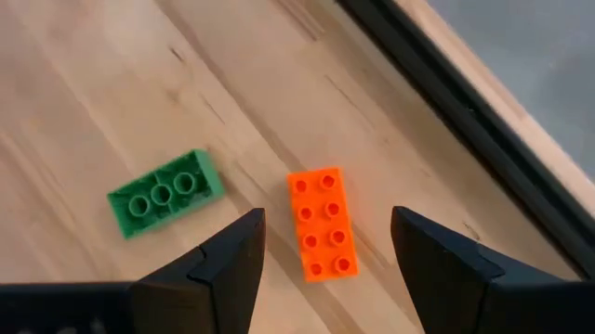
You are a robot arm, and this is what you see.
**Question:** If a vertical line swept across the image from left to right, which would it hit last: the orange block @ 319,200 or the green block @ 180,186?
**Answer:** the orange block

**Question:** From the camera's view, which side of the orange block @ 319,200 should I push, right or left, to slide it away from the green block @ 180,186?
**Answer:** left

